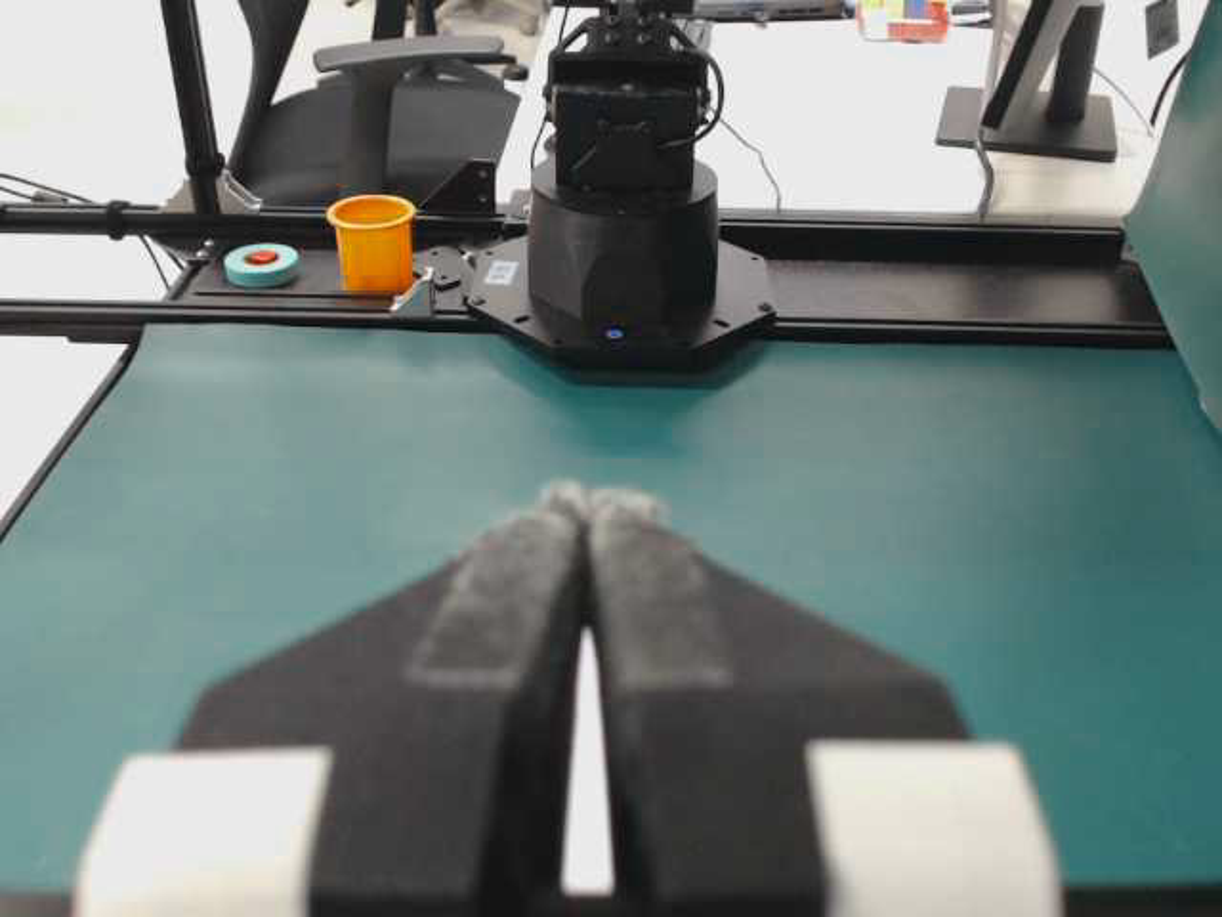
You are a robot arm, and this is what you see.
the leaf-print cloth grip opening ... not in frame
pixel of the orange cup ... (373, 241)
